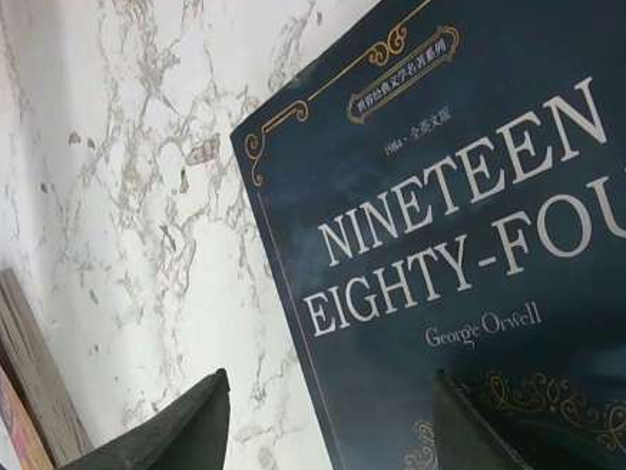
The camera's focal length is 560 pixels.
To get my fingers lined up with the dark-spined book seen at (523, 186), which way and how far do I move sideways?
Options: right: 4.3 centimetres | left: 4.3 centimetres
right: 4.3 centimetres
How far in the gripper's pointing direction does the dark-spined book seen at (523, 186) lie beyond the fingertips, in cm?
1.9 centimetres
